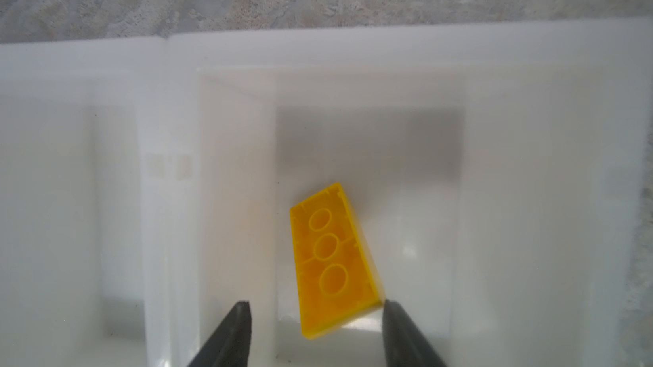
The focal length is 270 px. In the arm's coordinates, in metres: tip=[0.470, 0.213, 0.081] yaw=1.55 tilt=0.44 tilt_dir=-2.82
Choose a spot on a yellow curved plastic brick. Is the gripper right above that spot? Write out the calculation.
Yellow curved plastic brick: pixel (340, 289)
Spot straight below the gripper: (315, 317)
Error right in the picture ≈ 0.008 m
Error up in the picture ≈ 0.008 m
Picture right, in the arm's axes = (cos(yaw), sin(yaw)) = (cos(1.55), sin(1.55)) = (0.021, 1.000)
Picture up, in the arm's axes = (-sin(yaw), cos(yaw)) = (-1.000, 0.021)
Move = error right × picture right + error up × picture up = 0.008 × (0.021, 1.000) + 0.008 × (-1.000, 0.021) = (-0.008, 0.008) m
New position = tip + move = (0.470, 0.213) + (-0.008, 0.008) = (0.462, 0.221) m
Length of the move = √((-0.008)² + 0.008²) = 0.011 m
Lined up (within 0.02 m)? 0.011 < 0.02, so yes
